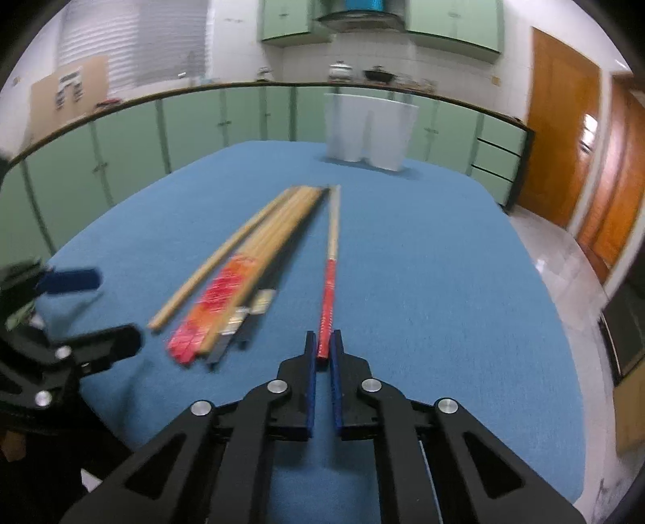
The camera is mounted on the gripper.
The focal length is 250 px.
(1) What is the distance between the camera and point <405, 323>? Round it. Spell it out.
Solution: fourteen centimetres
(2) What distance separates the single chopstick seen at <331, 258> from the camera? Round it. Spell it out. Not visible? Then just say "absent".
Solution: eighteen centimetres
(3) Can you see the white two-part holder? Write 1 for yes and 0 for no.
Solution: 1
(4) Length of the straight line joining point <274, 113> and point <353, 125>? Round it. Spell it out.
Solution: one hundred ninety-one centimetres
